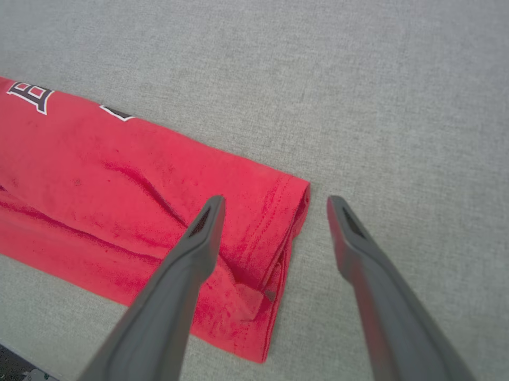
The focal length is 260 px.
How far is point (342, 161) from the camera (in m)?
0.180
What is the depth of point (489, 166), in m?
0.168
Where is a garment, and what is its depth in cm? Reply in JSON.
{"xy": [94, 174], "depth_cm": 19.5}
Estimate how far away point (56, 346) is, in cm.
18.6
